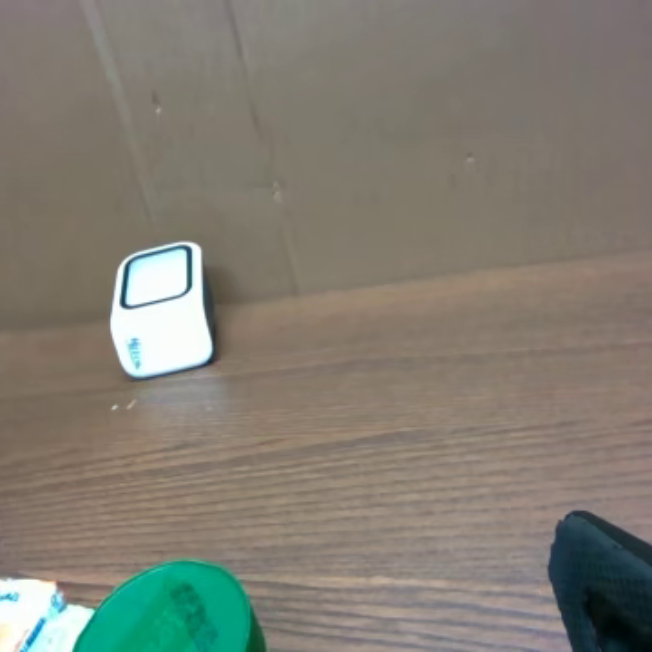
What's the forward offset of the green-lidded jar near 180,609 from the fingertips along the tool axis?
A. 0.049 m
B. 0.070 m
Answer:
B
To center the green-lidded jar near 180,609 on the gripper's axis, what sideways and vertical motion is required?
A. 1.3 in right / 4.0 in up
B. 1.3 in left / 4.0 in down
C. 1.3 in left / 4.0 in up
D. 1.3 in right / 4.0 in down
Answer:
B
